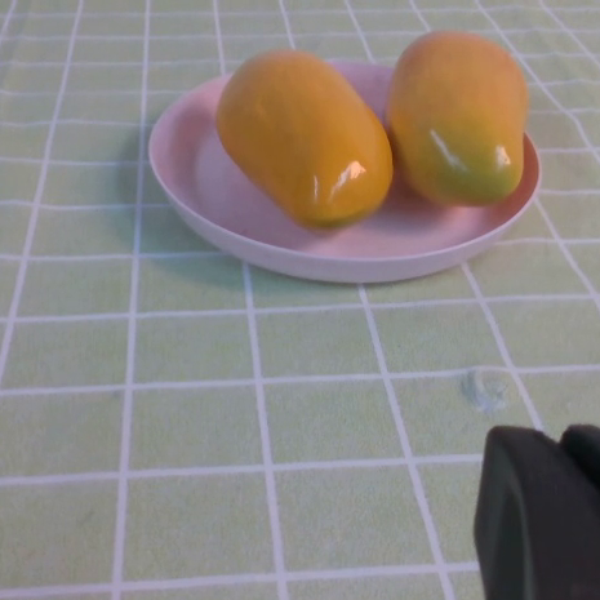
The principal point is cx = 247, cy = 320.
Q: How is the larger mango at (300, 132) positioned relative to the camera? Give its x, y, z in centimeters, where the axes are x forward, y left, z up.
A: (32.9, -2.2, 7.9)
